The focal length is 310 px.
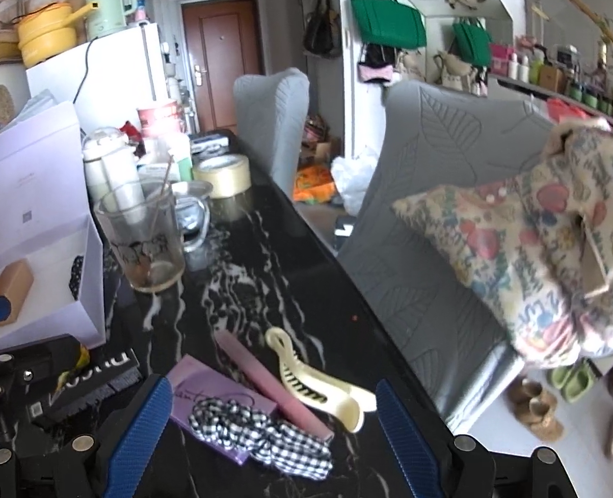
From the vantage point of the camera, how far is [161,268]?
0.309 metres

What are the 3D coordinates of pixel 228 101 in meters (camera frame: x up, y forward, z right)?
(1.897, 3.584, -0.932)

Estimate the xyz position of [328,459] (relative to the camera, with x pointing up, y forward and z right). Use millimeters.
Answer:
(-128, 161, 17)

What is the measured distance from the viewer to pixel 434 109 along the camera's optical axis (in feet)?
1.465

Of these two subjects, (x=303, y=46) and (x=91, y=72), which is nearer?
(x=91, y=72)

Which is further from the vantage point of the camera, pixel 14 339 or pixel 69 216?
pixel 69 216

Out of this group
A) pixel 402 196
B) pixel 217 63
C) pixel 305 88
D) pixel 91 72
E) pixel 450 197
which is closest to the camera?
pixel 450 197

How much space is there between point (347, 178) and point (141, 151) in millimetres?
1586

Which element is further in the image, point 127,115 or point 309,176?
point 309,176

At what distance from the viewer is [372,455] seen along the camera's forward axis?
178mm

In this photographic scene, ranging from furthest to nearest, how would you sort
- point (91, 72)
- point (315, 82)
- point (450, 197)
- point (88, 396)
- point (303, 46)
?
point (315, 82) > point (303, 46) > point (91, 72) > point (450, 197) > point (88, 396)

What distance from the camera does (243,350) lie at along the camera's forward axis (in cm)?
24.2

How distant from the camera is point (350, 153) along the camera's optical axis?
81.06 inches

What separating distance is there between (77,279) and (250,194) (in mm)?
318

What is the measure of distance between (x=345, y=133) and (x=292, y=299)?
192.1 cm

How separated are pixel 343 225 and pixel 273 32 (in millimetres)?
2711

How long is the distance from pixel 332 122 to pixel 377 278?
200.8 centimetres

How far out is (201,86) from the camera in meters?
3.370

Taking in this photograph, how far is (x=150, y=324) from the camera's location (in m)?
0.282

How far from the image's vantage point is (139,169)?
52.3cm

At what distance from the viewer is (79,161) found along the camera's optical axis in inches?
16.15

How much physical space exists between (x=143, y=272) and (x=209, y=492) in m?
0.230

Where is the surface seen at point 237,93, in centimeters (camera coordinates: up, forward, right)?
(49.1, 88.1, -19.9)
